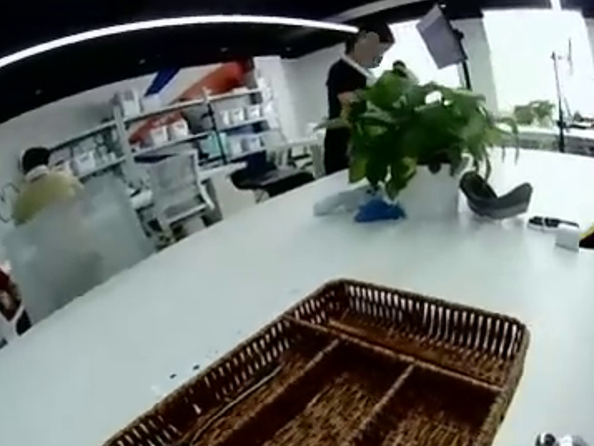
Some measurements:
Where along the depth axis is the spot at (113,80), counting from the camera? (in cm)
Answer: 388.3 cm
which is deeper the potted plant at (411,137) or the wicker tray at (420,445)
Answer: the potted plant
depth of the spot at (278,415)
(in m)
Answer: 0.272 m
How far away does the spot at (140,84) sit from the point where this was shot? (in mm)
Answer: 4192 mm
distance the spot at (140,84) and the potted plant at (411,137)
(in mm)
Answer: 4618 mm
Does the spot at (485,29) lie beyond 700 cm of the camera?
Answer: nope
